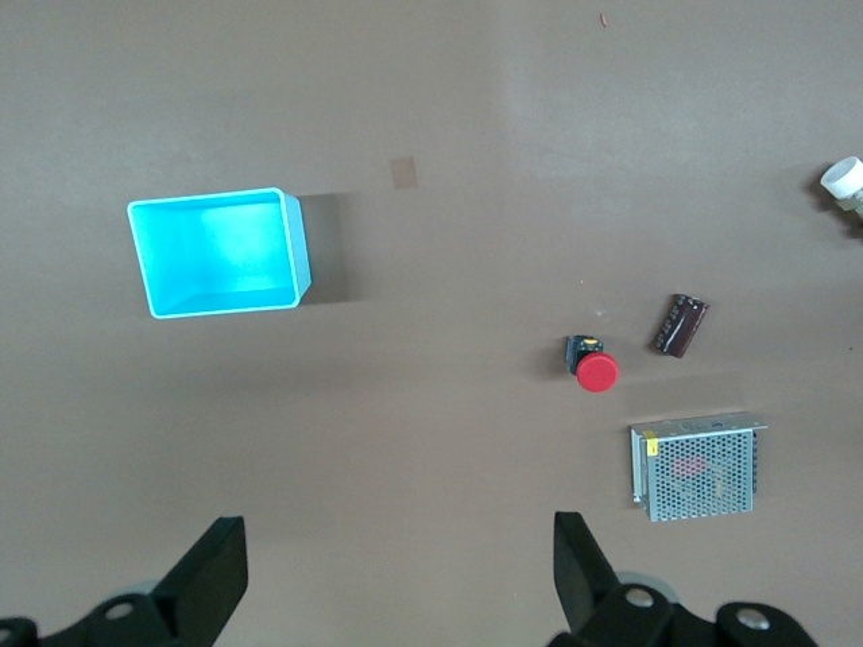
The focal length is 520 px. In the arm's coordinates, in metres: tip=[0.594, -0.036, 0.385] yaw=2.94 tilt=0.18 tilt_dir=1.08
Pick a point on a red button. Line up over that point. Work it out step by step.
Red button: pixel (598, 371)
Where the gripper would land: (444, 292)
Gap right in the picture ≈ 0.145 m
Gap up in the picture ≈ -0.062 m
Picture right, in the arm's axes = (cos(yaw), sin(yaw)) = (cos(2.94), sin(2.94)) = (-0.980, 0.200)
Picture up, in the arm's axes = (-sin(yaw), cos(yaw)) = (-0.200, -0.980)
Move = gap right × picture right + gap up × picture up = 0.145 × (-0.980, 0.200) + (-0.062) × (-0.200, -0.980) = (-0.130, 0.090) m
New position = tip + move = (0.594, -0.036) + (-0.130, 0.090) = (0.464, 0.054) m
Length of the move = √((-0.130)² + 0.090²) = 0.158 m
Lined up to begin with (within 0.02 m)? 0.158 ≥ 0.02, so no
